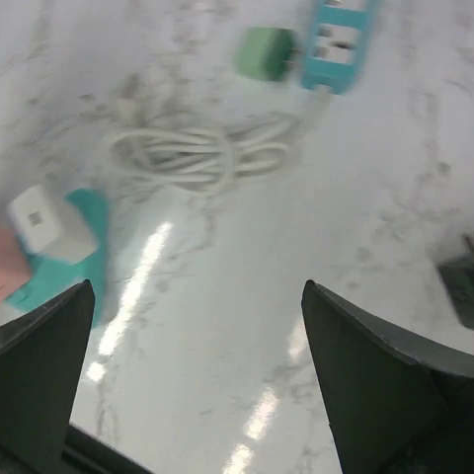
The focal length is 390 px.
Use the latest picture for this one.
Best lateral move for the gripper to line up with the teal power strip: right.
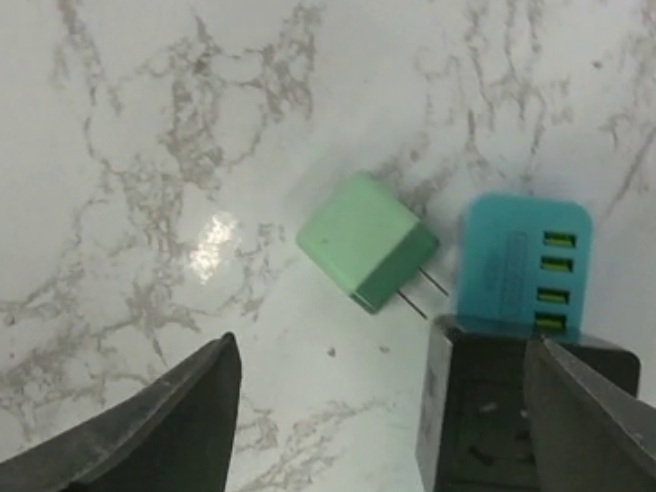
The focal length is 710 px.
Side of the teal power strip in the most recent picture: right.
